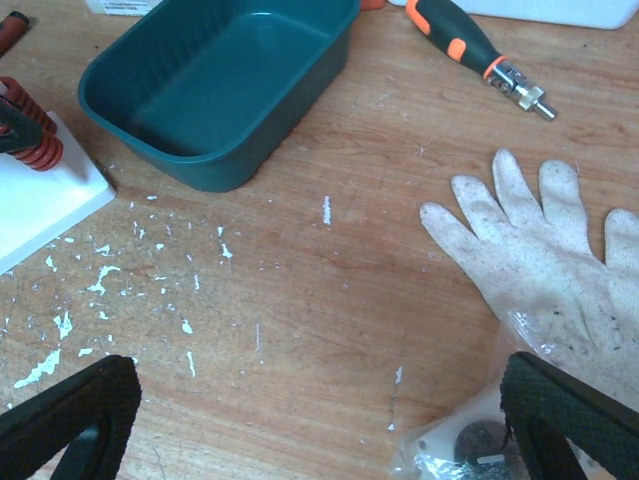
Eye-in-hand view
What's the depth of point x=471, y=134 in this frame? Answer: 35.3 cm
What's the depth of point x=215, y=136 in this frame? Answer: 36.2 cm
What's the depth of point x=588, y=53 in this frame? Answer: 38.6 cm
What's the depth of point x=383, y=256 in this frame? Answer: 30.7 cm
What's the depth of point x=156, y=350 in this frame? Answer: 28.5 cm
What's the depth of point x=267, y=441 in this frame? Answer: 25.6 cm
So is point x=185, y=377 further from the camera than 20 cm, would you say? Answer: Yes
